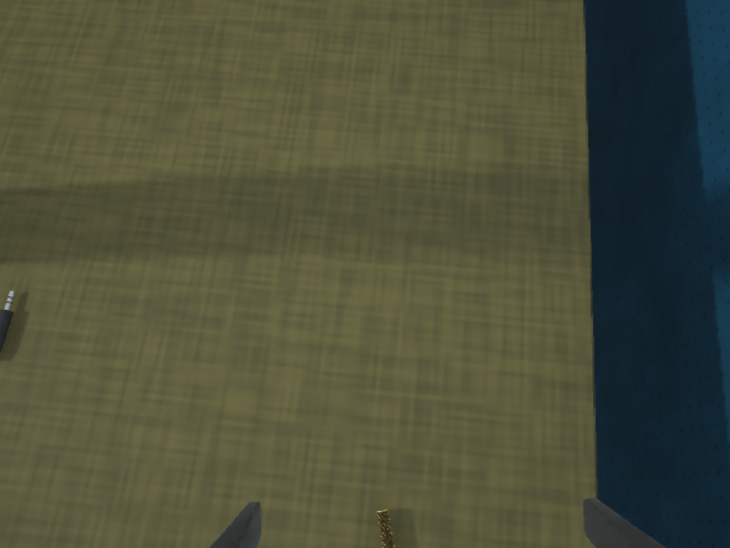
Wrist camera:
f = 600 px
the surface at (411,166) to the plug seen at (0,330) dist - 11.8 inches
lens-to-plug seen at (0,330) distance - 15.5 inches
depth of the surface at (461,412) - 14.9 inches
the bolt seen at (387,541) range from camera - 13.5 inches
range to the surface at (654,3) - 25.5 inches
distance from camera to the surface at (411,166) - 17.2 inches
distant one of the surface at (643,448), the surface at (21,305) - the surface at (643,448)
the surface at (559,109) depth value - 17.8 inches
